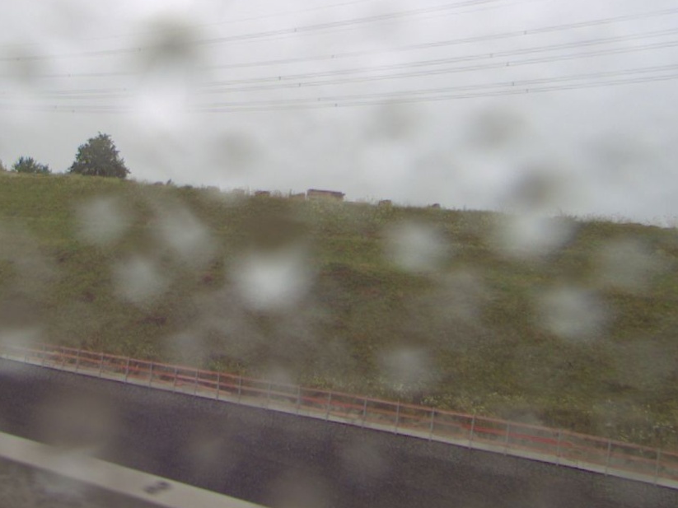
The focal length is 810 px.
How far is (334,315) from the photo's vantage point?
50.5 metres

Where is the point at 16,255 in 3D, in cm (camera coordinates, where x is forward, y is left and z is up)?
(6620, 2758, -6)

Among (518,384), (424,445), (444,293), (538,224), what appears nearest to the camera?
(424,445)

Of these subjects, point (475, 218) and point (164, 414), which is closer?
point (164, 414)

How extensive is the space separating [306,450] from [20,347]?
2110 cm

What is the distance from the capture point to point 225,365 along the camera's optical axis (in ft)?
155

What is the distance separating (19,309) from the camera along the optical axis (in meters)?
57.9

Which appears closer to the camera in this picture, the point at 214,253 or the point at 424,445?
the point at 424,445

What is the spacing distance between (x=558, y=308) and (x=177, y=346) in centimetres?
2217

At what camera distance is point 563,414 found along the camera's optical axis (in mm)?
40715

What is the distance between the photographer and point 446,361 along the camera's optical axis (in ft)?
148

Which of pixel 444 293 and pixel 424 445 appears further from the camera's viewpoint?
pixel 444 293

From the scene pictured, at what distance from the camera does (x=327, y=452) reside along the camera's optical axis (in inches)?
1596

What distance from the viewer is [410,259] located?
54.9m

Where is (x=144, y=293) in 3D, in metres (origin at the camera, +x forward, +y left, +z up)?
(57.19, 13.99, -2.69)

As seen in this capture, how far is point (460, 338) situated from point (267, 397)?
38.0 feet

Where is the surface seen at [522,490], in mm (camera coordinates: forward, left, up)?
(36960, -7741, -9843)

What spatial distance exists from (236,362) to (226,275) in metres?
10.4

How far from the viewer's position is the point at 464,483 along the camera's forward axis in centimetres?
3788

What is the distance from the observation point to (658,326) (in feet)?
150

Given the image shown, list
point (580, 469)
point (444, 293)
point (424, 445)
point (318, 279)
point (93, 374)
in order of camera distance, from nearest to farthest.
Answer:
point (580, 469) < point (424, 445) < point (93, 374) < point (444, 293) < point (318, 279)

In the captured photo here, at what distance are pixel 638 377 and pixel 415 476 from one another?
39.5ft

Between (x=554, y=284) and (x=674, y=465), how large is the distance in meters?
16.2
